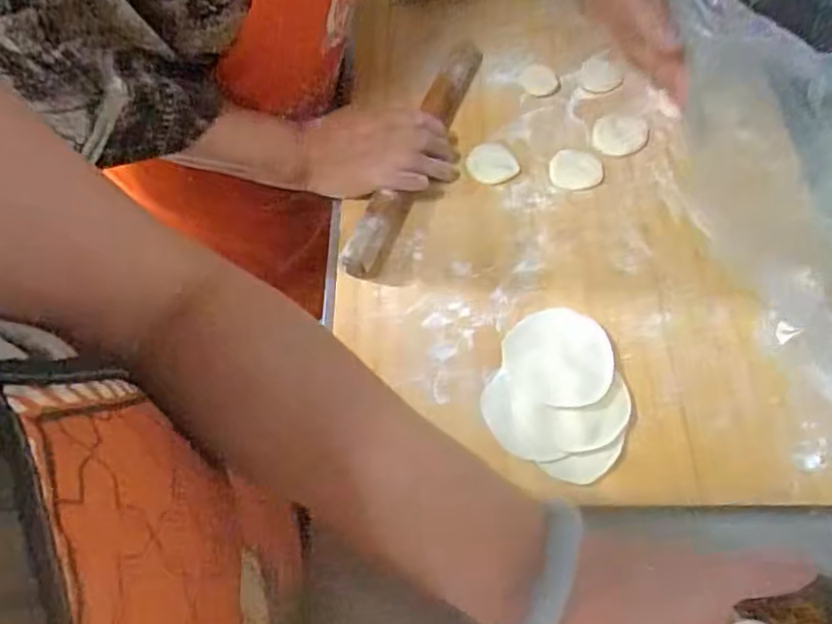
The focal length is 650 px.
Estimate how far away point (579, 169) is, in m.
0.58
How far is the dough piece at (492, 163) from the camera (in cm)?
58.8
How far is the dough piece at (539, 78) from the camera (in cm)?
64.1
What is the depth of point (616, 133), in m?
0.60
